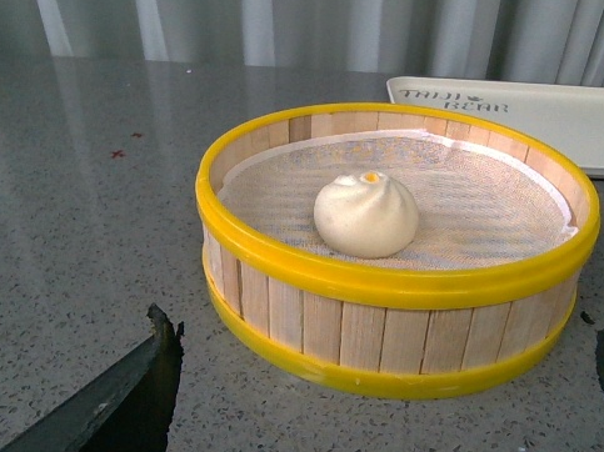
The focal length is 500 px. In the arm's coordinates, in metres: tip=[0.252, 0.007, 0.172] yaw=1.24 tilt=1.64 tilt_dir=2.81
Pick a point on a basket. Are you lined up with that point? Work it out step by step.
Basket: at (302, 309)
Going straight down, the gripper lands: below the image
Error right in the image: about -0.022 m
Error up in the image: about 0.093 m
Image right, in the arm's axes = (cos(yaw), sin(yaw)) = (cos(1.24), sin(1.24)) = (0.325, 0.946)
Image up, in the arm's axes = (-sin(yaw), cos(yaw)) = (-0.946, 0.325)
Move = error right * image right + error up * image up = -0.022 * (0.325, 0.946) + 0.093 * (-0.946, 0.325) = (-0.095, 0.009) m
Goal = tip + move = (0.252, 0.007) + (-0.095, 0.009) = (0.157, 0.016) m
Length of the move = sqrt((-0.095)^2 + 0.009^2) = 0.095 m
Lined up (within 0.02 m)? 0.095 >= 0.02, so no
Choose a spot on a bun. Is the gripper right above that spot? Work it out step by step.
Bun: at (368, 212)
Going straight down, the gripper lands: below the image
Error right in the image: about 0.007 m
Error up in the image: about 0.157 m
Image right, in the arm's axes = (cos(yaw), sin(yaw)) = (cos(1.24), sin(1.24)) = (0.325, 0.946)
Image up, in the arm's axes = (-sin(yaw), cos(yaw)) = (-0.946, 0.325)
Move = error right * image right + error up * image up = 0.007 * (0.325, 0.946) + 0.157 * (-0.946, 0.325) = (-0.146, 0.058) m
Goal = tip + move = (0.252, 0.007) + (-0.146, 0.058) = (0.106, 0.065) m
Length of the move = sqrt((-0.146)^2 + 0.058^2) = 0.157 m
Lined up (within 0.02 m)? 0.157 >= 0.02, so no
